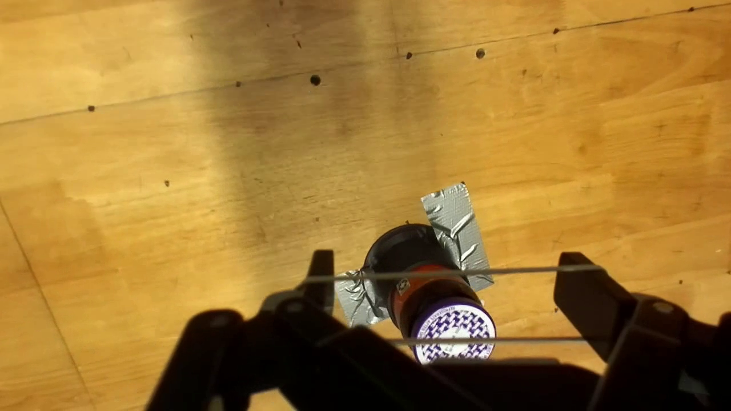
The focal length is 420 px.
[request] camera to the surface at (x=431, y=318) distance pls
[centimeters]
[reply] 30.8
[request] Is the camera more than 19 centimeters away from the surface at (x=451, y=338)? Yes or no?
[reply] Yes
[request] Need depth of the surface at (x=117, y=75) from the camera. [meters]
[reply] 0.361
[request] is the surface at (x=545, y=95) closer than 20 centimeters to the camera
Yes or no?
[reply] No
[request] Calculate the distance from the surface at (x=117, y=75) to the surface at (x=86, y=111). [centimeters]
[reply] 4.2
